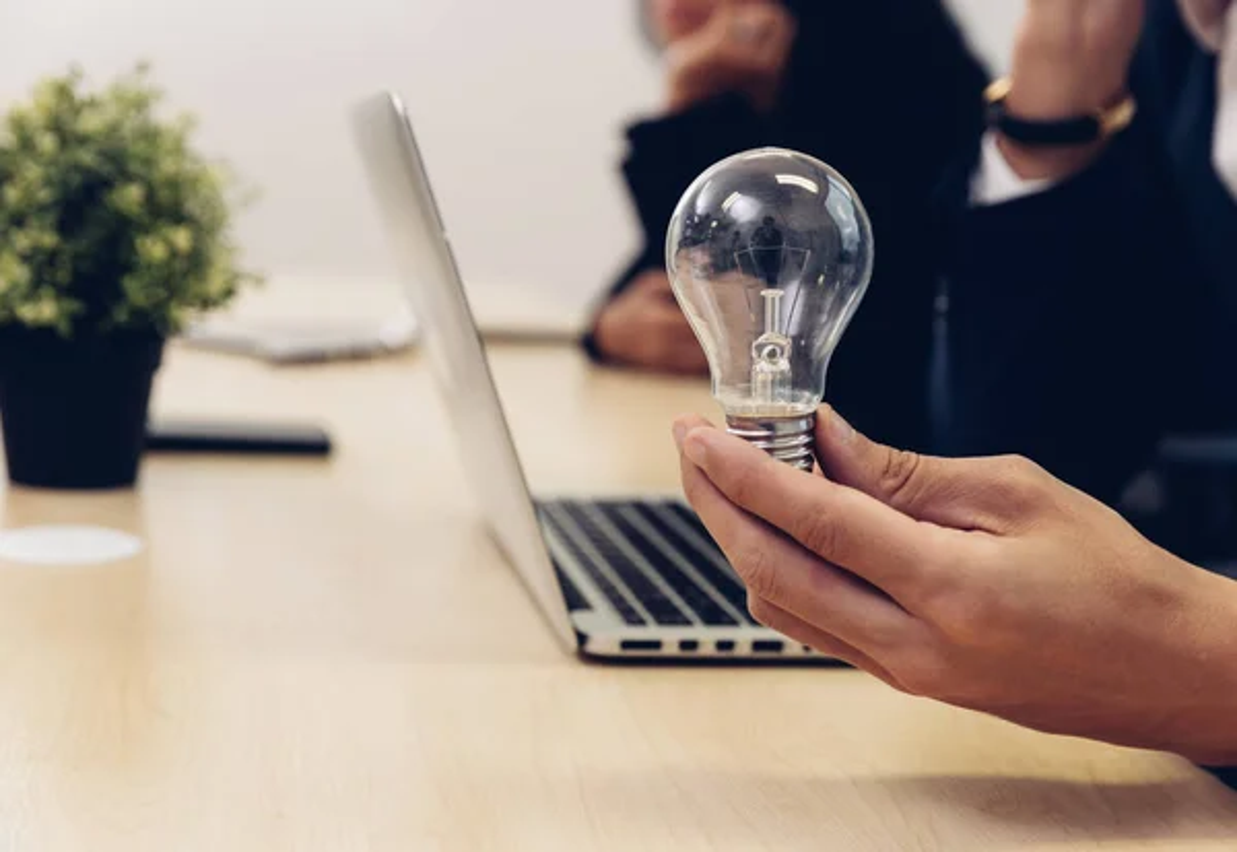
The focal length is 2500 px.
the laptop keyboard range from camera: 102.1 cm
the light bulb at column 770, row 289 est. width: 6.3 cm
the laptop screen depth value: 99.1 cm
